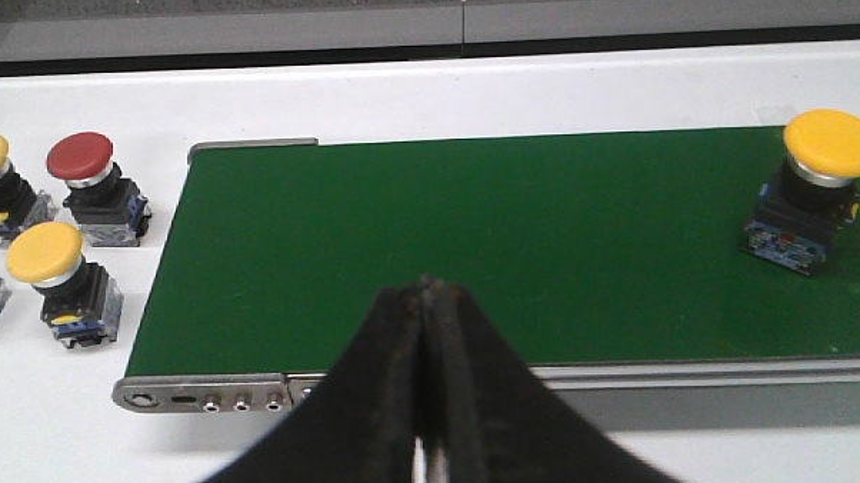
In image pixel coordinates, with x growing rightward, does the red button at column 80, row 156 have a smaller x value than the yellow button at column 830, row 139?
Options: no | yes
yes
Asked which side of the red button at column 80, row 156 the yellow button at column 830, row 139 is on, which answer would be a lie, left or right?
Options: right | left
left
